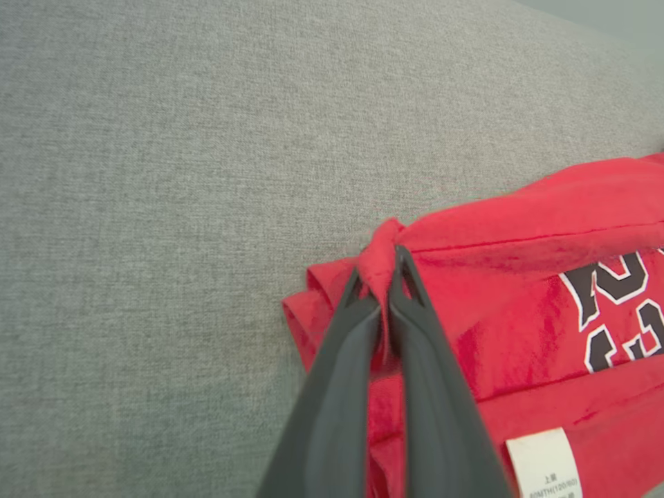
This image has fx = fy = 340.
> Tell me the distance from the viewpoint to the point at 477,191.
Depth: 18.5 centimeters.
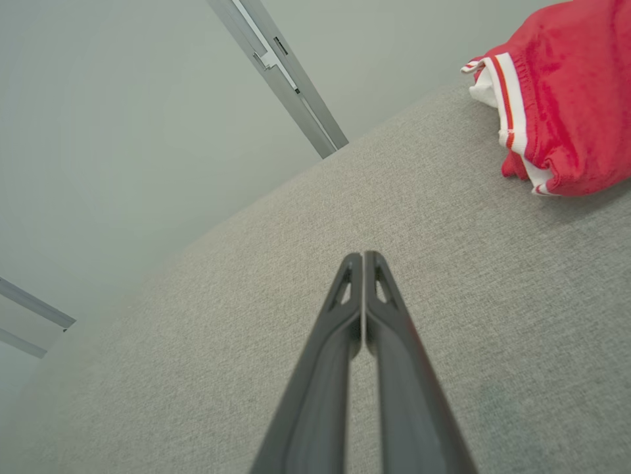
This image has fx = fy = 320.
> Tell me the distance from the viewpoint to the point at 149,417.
Depth: 27.6 centimeters.
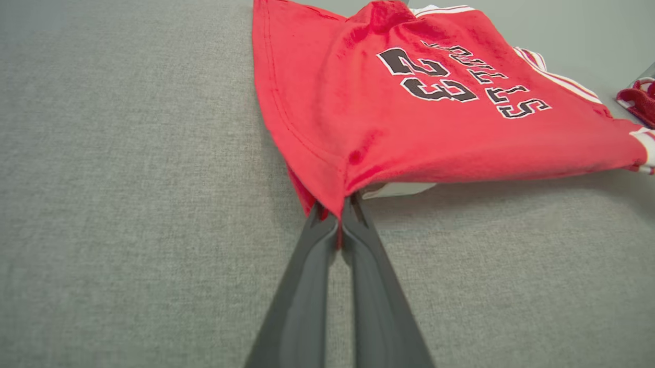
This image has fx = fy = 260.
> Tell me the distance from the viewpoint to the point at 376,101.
Depth: 20.2 centimeters.
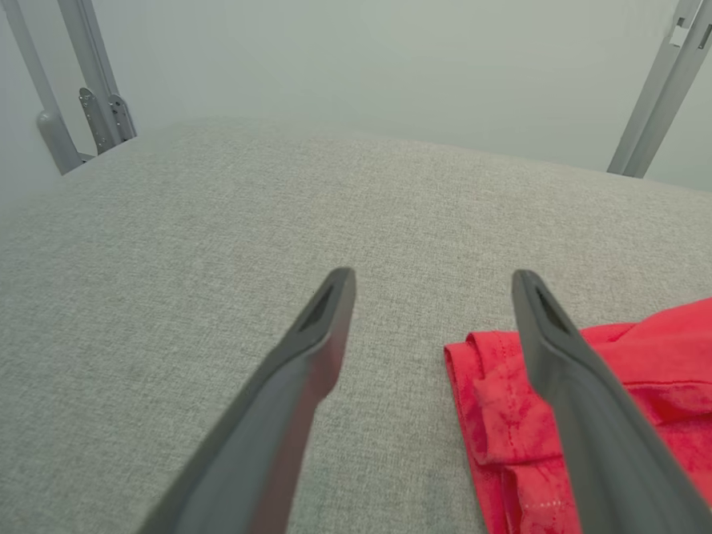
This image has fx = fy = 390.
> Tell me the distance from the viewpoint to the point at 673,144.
Depth: 59.4 centimeters.
